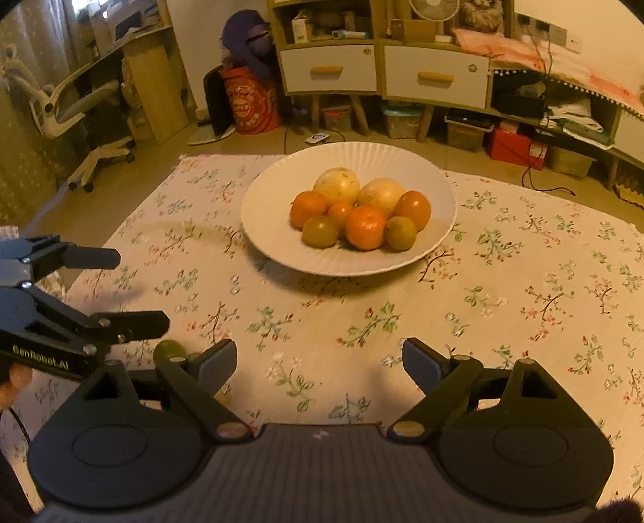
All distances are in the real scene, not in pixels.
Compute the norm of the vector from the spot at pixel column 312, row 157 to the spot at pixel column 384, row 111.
85.5 cm
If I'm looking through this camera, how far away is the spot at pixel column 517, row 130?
83.6 cm
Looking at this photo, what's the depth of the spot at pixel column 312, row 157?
34.7 cm
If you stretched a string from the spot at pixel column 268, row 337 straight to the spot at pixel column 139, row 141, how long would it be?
193.4 cm
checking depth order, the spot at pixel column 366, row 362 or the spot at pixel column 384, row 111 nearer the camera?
the spot at pixel column 366, row 362
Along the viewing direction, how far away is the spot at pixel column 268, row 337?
24.1 cm
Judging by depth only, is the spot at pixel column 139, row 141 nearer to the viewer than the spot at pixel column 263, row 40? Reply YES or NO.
NO
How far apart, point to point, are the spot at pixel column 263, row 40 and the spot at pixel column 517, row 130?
104.1 cm
